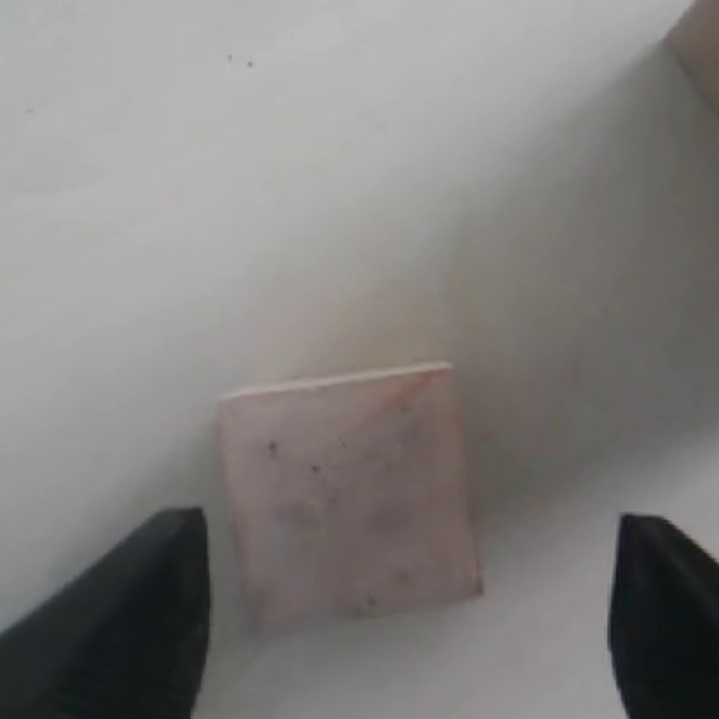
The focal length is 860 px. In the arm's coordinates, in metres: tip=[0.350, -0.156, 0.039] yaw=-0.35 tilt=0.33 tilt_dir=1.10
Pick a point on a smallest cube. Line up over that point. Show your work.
Smallest cube: at (346, 465)
Spot straight below the gripper: (415, 534)
Gap right in the image: about -0.012 m
Gap up in the image: about 0.012 m
Image right, in the arm's axes = (cos(yaw), sin(yaw)) = (cos(-0.35), sin(-0.35)) = (0.939, -0.343)
Image up, in the arm's axes = (-sin(yaw), cos(yaw)) = (0.343, 0.939)
Move = gap right * image right + gap up * image up = -0.012 * (0.939, -0.343) + 0.012 * (0.343, 0.939) = (-0.007, 0.015) m
Target = tip + move = (0.350, -0.156) + (-0.007, 0.015) = (0.343, -0.141) m
Distance to move = sqrt((-0.007)^2 + 0.015^2) = 0.017 m
Lined up already (within 0.02 m)? 0.017 < 0.02, so yes
